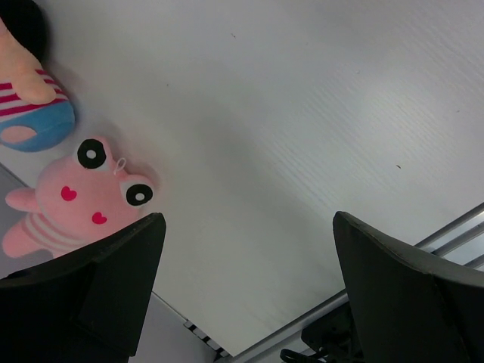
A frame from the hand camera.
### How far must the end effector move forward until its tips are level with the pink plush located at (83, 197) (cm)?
Looks like 10cm.

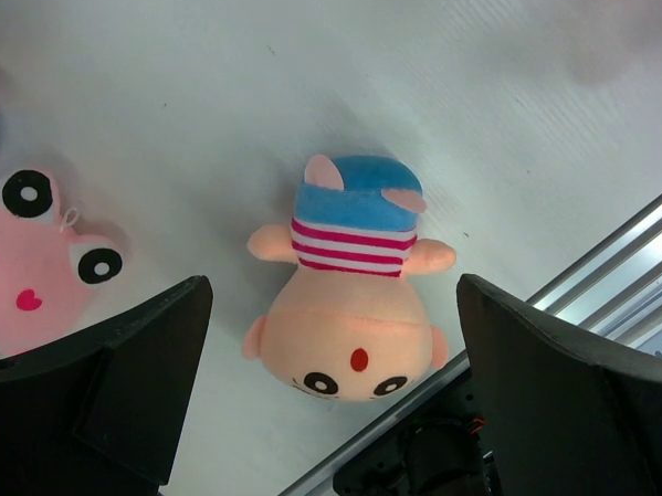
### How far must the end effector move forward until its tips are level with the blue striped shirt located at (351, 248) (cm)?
Looks like 8cm.

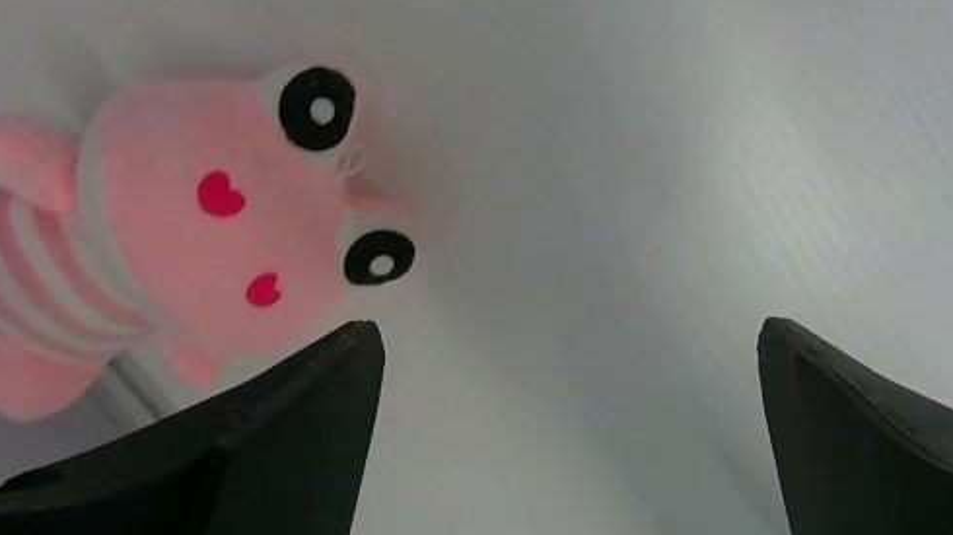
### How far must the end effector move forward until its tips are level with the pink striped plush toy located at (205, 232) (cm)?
Looks like 8cm.

